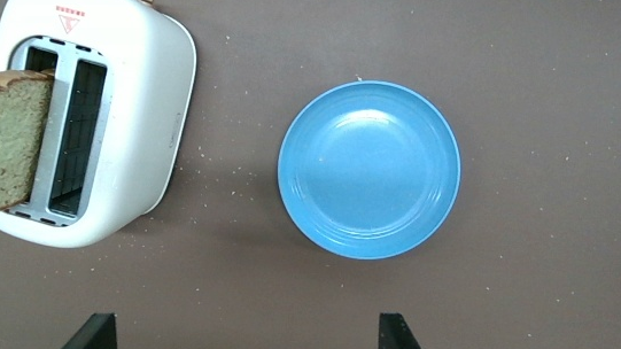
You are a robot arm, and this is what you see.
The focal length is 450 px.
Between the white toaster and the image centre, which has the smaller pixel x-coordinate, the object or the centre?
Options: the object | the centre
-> the object
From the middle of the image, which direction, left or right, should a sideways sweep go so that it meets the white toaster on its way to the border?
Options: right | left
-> left
